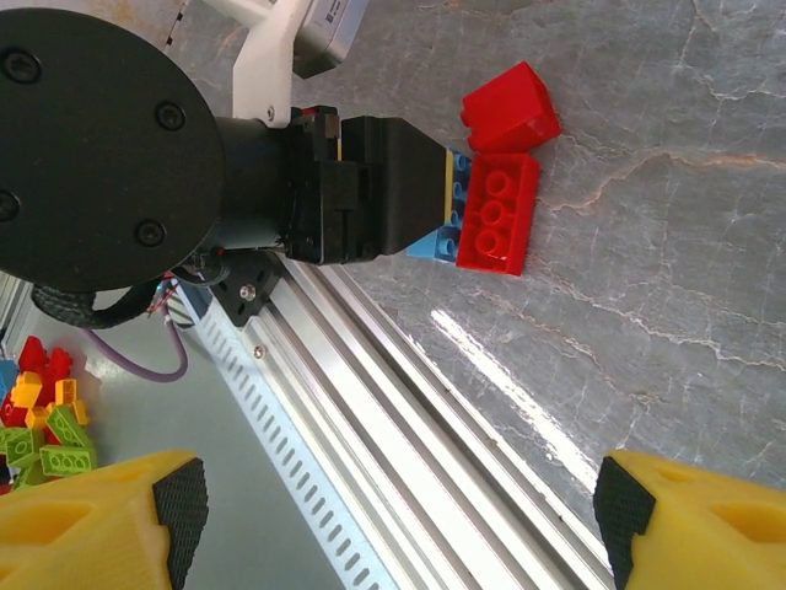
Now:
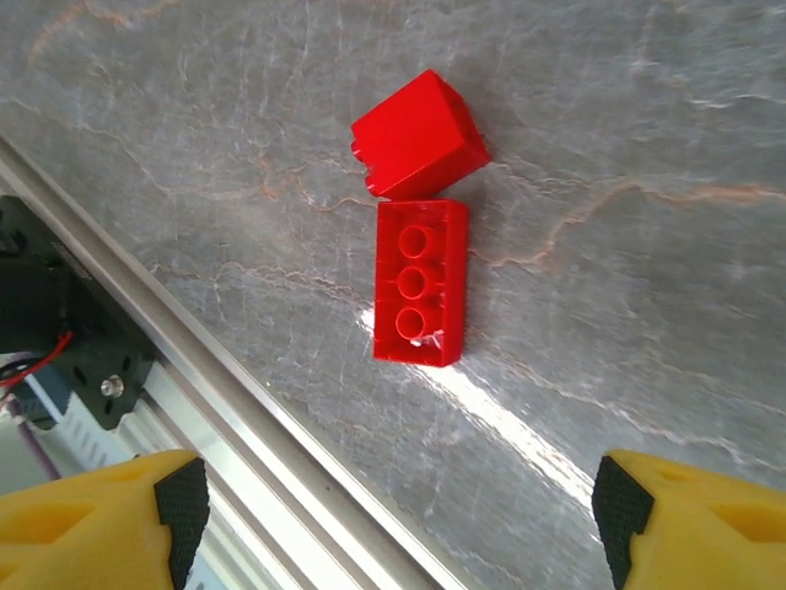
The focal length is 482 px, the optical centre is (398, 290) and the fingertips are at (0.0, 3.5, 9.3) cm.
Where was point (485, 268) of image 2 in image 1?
[547, 211]
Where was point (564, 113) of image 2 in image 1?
[619, 100]
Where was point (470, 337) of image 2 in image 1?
[530, 261]
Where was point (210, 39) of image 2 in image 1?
[360, 39]
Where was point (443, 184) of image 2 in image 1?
[524, 148]
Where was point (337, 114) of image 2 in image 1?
[450, 96]
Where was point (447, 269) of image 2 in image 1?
[518, 207]
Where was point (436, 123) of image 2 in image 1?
[524, 98]
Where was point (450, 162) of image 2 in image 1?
[530, 130]
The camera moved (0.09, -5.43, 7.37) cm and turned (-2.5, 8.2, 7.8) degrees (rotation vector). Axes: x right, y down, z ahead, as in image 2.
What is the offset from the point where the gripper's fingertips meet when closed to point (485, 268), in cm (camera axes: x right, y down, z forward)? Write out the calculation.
In image 1: (547, 211)
Lens distortion: small
With the camera's turn undone = (547, 211) rotated by (2.5, -8.2, -7.8) degrees = (462, 178)
Parallax in y = 178 − 268 = -90 px
Pixels from centre = 178 − 290 = -112 px
Depth = (focal length × move down − pixels from centre × move ahead) ÷ parallax = (482 × (-5.43) − (-112) × 7.37) ÷ (-90) = (-2617.26 − (-825.44)) ÷ (-90) = -1791.82 ÷ (-90) = 19.9 cm
Right of the camera = (x − centre x) × depth ÷ focal length = (485 − 398) × 19.9 ÷ 482 = 3.6 cm
Down from the camera = (y − centre y) × depth ÷ focal length = (268 − 290) × 19.9 ÷ 482 = -0.9 cm
From the fingertips = (right, down, depth) − fingertips = (3.6, -0.9, 19.9) − (0.0, 3.5, 9.3) = (3.6, -4.4, 10.6) cm
Between the fingers? no
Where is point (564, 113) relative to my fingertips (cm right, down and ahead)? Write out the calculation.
In image 1: (619, 100)
Lens distortion: small
With the camera's turn undone = (619, 100) rotated by (2.5, -8.2, -7.8) degrees = (516, 62)
Parallax in y = 62 − 113 = -51 px
Pixels from centre = 62 − 290 = -228 px
Depth = (focal length × move down − pixels from centre × move ahead) ÷ parallax = (482 × (-5.43) − (-228) × 7.37) ÷ (-51) = (-2617.26 − (-1680.36)) ÷ (-51) = -936.9 ÷ (-51) = 18.4 cm
Right of the camera = (x − centre x) × depth ÷ focal length = (564 − 398) × 18.4 ÷ 482 = 6.3 cm
Down from the camera = (y − centre y) × depth ÷ focal length = (113 − 290) × 18.4 ÷ 482 = -6.8 cm
From the fingertips = (right, down, depth) − fingertips = (6.3, -6.8, 18.4) − (0.0, 3.5, 9.3) = (6.3, -10.3, 9.1) cm
Between the fingers? no
